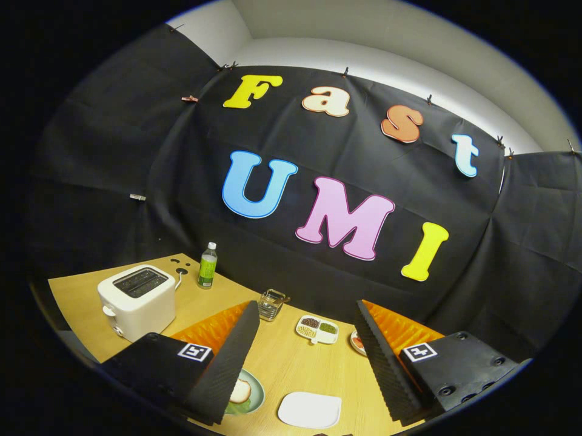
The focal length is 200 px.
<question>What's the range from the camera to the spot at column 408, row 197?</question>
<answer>Roughly 72.6 cm</answer>
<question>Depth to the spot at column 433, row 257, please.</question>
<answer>Roughly 69.6 cm</answer>
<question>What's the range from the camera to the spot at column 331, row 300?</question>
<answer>Roughly 77.5 cm</answer>
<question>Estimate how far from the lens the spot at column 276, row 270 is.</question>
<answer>Roughly 82.1 cm</answer>
